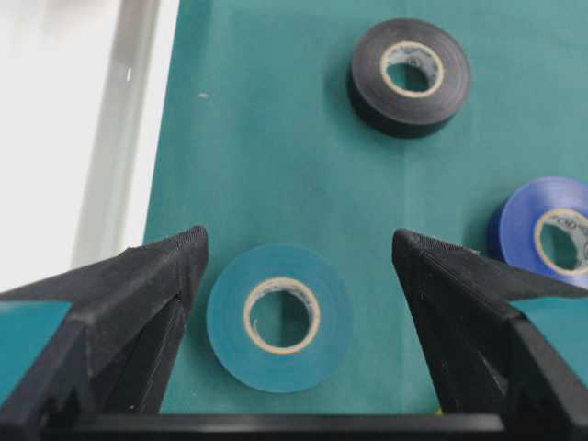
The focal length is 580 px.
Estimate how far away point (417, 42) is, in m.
0.346
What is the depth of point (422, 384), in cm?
29.7
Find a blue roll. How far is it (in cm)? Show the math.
Location: (270, 268)
Endpoints: (279, 244), (279, 392)
Size in pixels = 392 - 244 = 148 px
Actual size ≈ 7.1 cm
Distance = focal length × actual size / size in pixels = 580 × 7.1 / 148 = 27.8 cm
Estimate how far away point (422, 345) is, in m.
0.147
